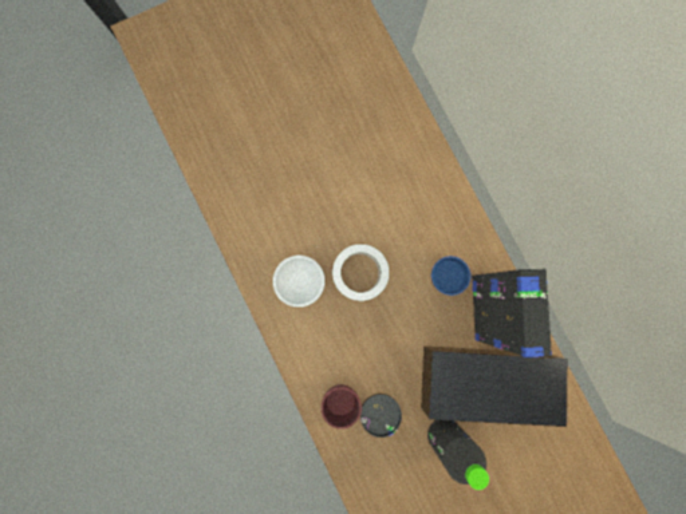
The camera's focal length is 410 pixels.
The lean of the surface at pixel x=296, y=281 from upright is 88°.
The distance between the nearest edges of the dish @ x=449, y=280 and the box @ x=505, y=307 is 0.010m.
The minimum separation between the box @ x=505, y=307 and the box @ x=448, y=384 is 0.017m.
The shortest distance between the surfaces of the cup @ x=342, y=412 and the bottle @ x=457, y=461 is 0.138m.
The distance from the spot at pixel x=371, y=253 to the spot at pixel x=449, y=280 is 0.167m.
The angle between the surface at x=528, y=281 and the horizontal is 2°.
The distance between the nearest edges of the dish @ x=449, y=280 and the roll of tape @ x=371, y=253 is 0.085m.
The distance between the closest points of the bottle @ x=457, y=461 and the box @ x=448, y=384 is 0.014m.
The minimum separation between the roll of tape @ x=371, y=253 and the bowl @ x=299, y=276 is 0.017m.
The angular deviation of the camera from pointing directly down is 5°.
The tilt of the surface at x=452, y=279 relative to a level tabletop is 0°.
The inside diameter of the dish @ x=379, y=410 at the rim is 0.074m.
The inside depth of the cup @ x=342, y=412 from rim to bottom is 0.049m.
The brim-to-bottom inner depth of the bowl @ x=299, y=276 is 0.029m.
